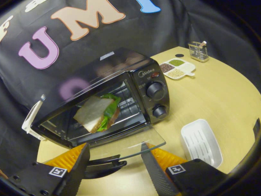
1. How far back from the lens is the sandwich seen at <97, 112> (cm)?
23.7cm
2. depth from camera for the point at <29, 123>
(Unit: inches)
12.5in
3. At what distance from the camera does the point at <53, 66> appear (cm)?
51.2cm
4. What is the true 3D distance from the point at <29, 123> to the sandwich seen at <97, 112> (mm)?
428mm
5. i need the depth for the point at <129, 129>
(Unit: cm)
25.4cm
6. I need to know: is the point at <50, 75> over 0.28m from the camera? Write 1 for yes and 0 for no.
1
